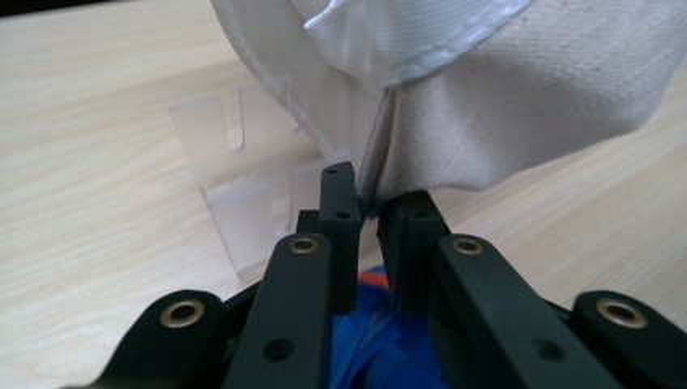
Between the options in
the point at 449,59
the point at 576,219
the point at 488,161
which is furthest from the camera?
the point at 576,219

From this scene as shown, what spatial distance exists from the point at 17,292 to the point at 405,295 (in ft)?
0.667

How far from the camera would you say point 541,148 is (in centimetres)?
9.4

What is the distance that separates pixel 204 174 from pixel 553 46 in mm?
189

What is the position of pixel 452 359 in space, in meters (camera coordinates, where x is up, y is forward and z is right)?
(-0.034, 0.072, 0.023)

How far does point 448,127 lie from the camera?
85 millimetres

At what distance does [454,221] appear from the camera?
220mm

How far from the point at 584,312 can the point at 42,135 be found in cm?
31.4

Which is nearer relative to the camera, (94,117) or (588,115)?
(588,115)

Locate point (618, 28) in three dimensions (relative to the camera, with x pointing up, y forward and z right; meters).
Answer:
(0.034, 0.072, 0.057)

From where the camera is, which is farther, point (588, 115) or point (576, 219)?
point (576, 219)

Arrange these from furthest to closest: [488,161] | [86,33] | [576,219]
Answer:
[86,33]
[576,219]
[488,161]

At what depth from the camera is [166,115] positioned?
0.261 m

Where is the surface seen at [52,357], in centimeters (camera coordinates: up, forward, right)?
(-7.5, 16.1, -13.3)

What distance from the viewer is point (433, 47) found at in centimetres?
7.2

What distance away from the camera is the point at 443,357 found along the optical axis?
77 millimetres

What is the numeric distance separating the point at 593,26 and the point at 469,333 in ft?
0.216

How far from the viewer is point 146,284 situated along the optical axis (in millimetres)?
184

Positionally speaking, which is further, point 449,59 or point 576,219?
point 576,219

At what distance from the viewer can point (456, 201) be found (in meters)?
0.230

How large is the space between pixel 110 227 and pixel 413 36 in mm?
204

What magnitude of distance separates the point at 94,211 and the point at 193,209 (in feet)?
0.190

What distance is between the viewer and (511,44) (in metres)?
0.069
